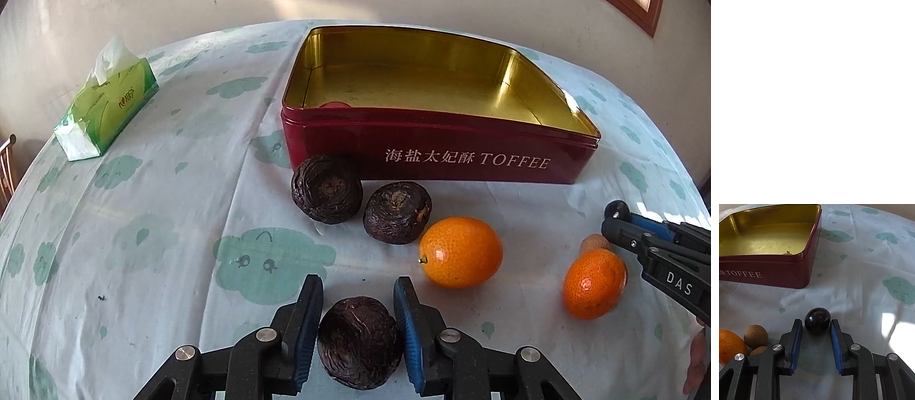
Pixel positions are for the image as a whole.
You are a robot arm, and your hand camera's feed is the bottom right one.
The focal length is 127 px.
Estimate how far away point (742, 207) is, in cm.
39.5
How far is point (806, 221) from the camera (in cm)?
24.8
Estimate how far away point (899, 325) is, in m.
0.124
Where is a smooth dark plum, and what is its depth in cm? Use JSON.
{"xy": [817, 320], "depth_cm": 11.1}
